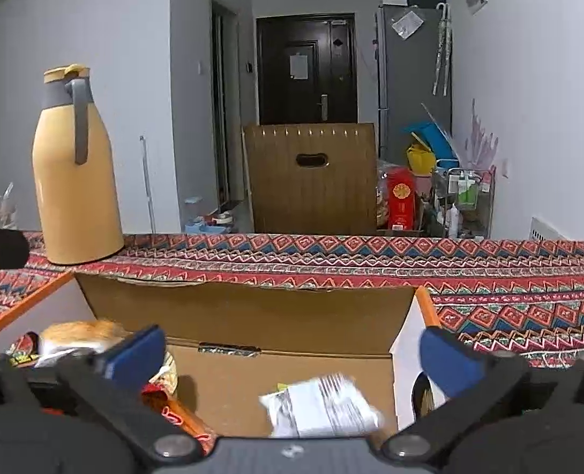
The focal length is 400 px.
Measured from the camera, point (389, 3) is 255 centimetres away.
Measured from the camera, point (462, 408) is 7 centimetres away.
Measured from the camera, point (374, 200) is 116 centimetres away.
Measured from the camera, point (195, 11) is 279 centimetres away.
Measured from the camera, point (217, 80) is 348 centimetres away.
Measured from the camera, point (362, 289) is 31 centimetres away.
